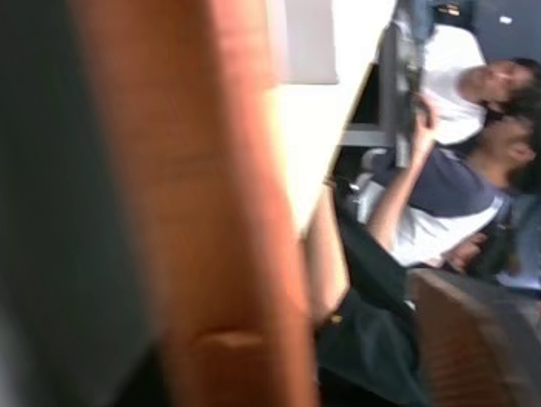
Q1. The surface at [196, 269] and the surface at [466, 310]: which of them is farther from the lens?
A1. the surface at [466, 310]

Q2. Find the real distance, not the image one, between the surface at [222, 316] and the surface at [167, 50].
A2. 2.4 cm

Q3. Q: distance between the surface at [466, 310] and the surface at [196, 269]?
A3. 3.9 cm

Q4. What's the distance from my viewpoint to the surface at [167, 50]?
A4. 5.2 cm

Q5. Depth of the surface at [255, 392] from the viewer?
A5. 5.6 cm

Q6. From where this photo was taken, how far away is the surface at [222, 316]?
A6. 5.5 cm

